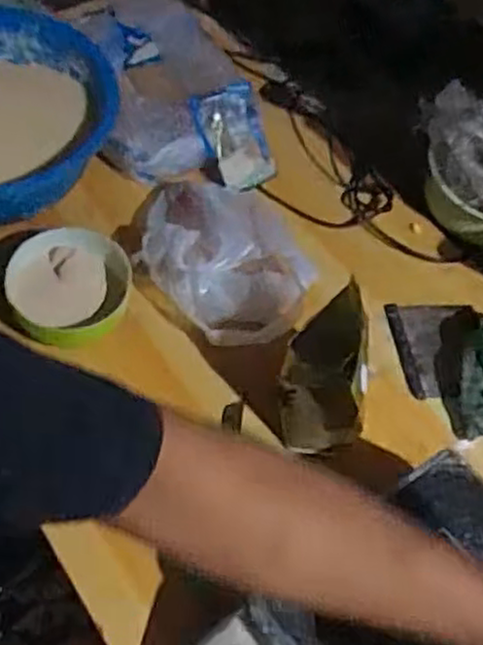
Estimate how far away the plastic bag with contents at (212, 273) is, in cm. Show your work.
Opposite edges: (155, 188), (292, 326)
Physical size ≈ 21.6 cm
Size in the image = √((292 - 155)² + (326 - 188)²) = 194 px
Focal length ≈ 720 px
Distance = focal length × physical size / size in the image = 720 × 21.6 / 194 = 80.2 cm
